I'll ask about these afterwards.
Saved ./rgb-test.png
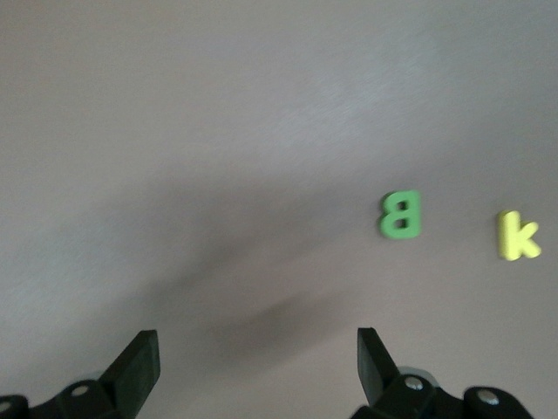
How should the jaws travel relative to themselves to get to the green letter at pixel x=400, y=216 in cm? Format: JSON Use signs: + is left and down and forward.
{"left_cm": -9.0, "down_cm": -4.9, "forward_cm": 6.2}

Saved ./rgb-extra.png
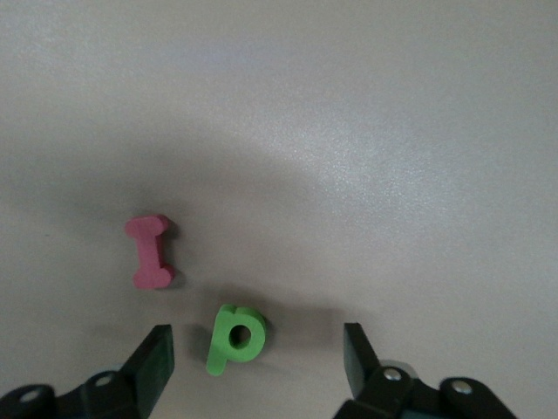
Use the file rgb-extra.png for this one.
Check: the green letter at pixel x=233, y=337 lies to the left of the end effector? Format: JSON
{"value": true}

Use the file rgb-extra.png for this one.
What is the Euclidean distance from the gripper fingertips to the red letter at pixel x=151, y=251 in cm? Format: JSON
{"value_cm": 6.4}

